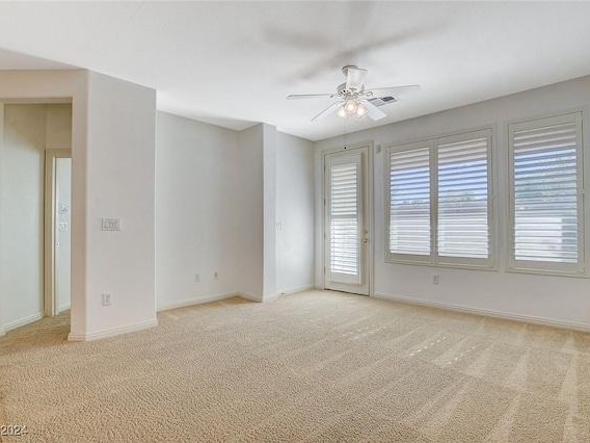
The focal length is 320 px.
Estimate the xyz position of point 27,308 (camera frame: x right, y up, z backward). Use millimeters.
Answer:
(-3175, -1031, -3879)

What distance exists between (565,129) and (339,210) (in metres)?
3.22

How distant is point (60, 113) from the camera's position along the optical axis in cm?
417

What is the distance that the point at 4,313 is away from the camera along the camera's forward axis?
3.57 metres

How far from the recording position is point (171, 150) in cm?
459

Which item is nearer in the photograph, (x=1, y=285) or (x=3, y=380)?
(x=3, y=380)

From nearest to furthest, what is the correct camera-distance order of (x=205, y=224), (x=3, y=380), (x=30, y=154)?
(x=3, y=380), (x=30, y=154), (x=205, y=224)

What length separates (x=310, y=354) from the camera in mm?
2912

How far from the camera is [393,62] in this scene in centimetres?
307

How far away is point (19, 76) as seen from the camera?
3295mm

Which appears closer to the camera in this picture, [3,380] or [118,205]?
[3,380]

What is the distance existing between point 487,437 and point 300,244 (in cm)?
425

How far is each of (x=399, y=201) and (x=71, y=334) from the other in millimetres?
4421

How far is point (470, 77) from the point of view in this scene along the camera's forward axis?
3395 mm

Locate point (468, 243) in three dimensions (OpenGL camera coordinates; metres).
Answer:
(2.30, -0.30, -4.20)

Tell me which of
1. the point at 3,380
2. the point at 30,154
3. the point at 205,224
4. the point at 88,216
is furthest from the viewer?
the point at 205,224

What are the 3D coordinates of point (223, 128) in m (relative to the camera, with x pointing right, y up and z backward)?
(-1.15, 1.51, -5.23)

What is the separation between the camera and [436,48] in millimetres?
2807

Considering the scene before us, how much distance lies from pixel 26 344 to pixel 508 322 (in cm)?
514

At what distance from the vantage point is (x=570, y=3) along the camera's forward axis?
7.34ft

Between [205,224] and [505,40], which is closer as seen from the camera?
[505,40]

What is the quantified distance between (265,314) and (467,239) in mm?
2855

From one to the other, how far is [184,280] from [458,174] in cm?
412
